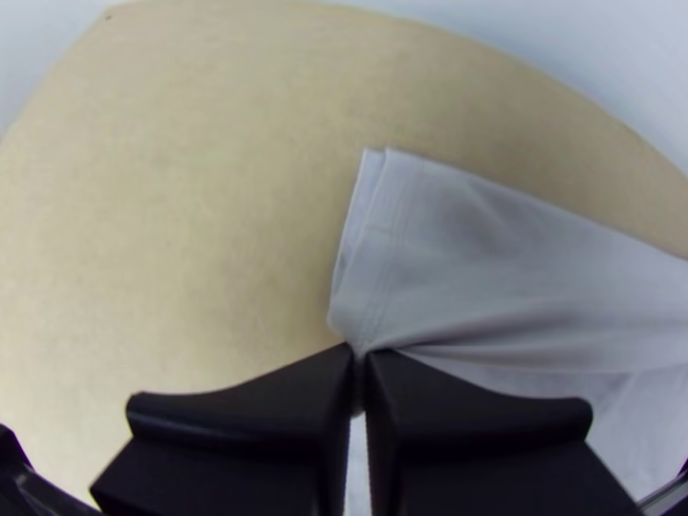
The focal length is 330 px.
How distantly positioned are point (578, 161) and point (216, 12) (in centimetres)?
31.5

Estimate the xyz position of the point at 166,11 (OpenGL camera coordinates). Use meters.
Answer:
(-0.159, 0.217, -0.198)

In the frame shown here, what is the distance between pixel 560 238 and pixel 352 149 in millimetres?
131

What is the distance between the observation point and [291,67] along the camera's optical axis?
18.5cm

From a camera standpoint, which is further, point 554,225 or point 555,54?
point 555,54

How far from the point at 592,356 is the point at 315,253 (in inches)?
6.92

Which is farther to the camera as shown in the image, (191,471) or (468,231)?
(468,231)

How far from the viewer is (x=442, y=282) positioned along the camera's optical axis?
14.2 centimetres

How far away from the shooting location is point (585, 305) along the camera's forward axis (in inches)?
6.19

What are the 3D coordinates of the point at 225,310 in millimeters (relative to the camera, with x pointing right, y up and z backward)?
(-51, -22, -135)

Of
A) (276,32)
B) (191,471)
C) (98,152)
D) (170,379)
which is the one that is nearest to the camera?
(191,471)

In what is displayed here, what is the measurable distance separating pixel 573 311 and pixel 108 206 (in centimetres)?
26.3

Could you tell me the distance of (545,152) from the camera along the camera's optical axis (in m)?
0.197

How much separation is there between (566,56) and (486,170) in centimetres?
22.2

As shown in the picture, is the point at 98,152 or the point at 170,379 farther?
the point at 98,152

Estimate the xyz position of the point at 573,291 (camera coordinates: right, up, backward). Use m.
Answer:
(0.133, -0.020, -0.158)

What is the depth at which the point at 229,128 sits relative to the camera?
0.164 meters

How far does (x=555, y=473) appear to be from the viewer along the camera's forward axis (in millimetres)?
33

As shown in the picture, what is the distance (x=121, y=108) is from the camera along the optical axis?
16.0cm

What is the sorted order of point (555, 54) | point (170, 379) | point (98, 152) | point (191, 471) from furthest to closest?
point (555, 54) → point (98, 152) → point (170, 379) → point (191, 471)

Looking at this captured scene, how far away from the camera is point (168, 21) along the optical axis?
0.193 meters

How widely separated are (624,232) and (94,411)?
356 mm

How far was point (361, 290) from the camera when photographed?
137 mm
